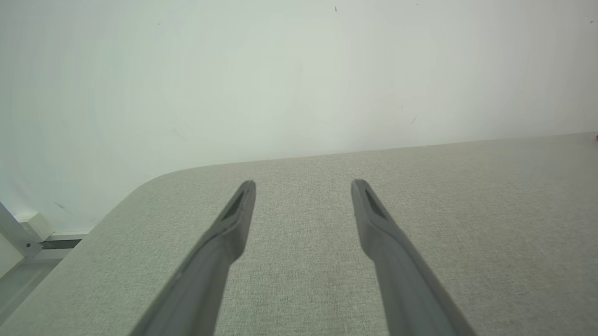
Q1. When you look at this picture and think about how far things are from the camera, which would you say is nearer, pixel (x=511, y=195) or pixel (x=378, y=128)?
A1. pixel (x=511, y=195)

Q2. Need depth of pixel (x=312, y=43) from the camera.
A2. ~51.9 cm

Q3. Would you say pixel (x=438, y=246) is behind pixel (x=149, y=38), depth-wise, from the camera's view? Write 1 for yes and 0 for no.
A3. 0

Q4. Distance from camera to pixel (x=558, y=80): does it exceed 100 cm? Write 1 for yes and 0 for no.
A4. 0

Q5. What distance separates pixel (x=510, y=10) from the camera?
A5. ~48.4 cm

